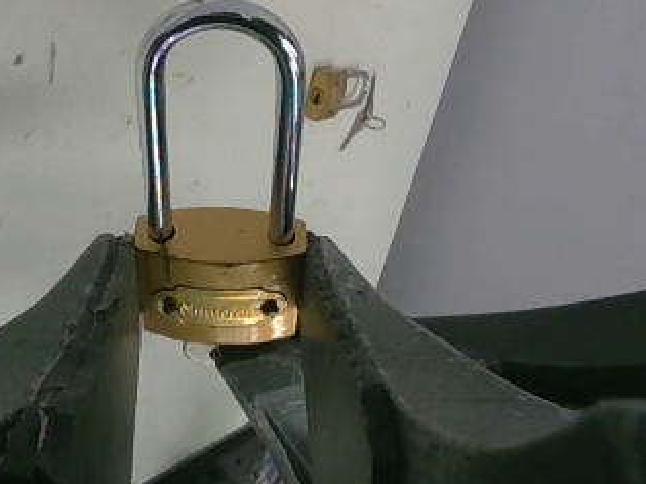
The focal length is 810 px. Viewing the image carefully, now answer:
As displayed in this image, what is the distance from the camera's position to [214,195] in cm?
41.3

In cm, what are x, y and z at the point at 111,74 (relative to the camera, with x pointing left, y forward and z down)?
(8.2, 30.2, -6.5)

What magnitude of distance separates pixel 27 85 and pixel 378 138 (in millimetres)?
369

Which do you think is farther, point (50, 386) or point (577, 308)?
point (577, 308)

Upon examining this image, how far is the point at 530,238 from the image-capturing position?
73.8 cm

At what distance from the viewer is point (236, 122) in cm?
40.6

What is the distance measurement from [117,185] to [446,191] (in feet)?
1.537

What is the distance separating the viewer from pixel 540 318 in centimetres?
20.9

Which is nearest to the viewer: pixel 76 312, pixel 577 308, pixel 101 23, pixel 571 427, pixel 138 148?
pixel 571 427

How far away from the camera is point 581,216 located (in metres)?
0.720

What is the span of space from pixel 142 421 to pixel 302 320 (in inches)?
0.89

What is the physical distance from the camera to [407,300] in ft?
2.573

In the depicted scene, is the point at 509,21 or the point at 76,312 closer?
the point at 76,312

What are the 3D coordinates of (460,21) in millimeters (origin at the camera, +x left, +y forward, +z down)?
(-116, 682, -187)

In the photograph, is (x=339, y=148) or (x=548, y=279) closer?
(x=339, y=148)

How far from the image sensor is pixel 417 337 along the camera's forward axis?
0.098 meters

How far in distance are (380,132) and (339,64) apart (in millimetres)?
117

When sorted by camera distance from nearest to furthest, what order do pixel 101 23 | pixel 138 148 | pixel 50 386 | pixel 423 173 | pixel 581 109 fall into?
pixel 50 386, pixel 101 23, pixel 138 148, pixel 581 109, pixel 423 173

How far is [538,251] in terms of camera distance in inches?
29.01

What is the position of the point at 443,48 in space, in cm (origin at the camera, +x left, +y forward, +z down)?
(-9.9, 66.8, -16.1)

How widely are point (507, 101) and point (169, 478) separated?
0.437m

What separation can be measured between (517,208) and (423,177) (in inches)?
3.46

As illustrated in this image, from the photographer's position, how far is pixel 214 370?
1.647 feet
